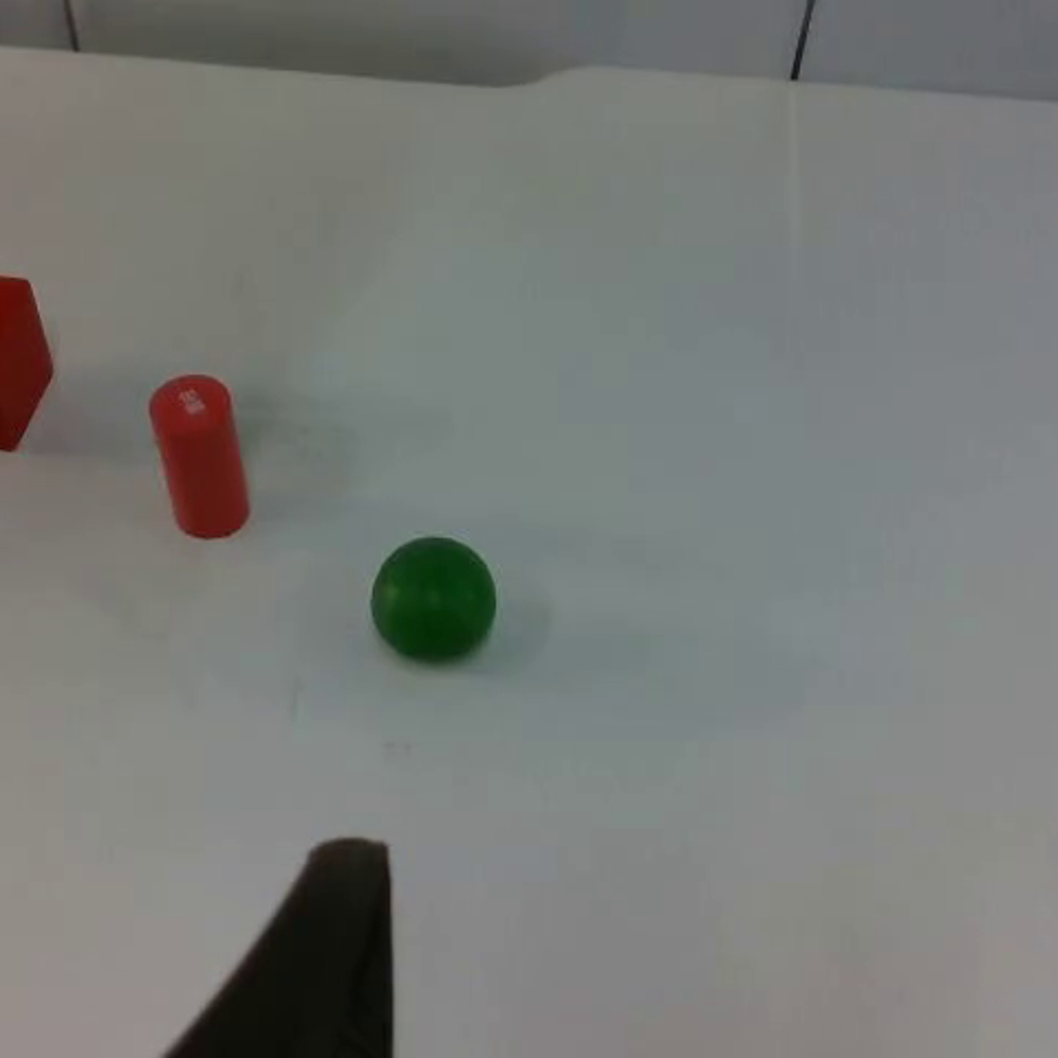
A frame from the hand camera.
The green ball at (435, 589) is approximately 42 millimetres in width.
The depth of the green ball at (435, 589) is 451 millimetres.
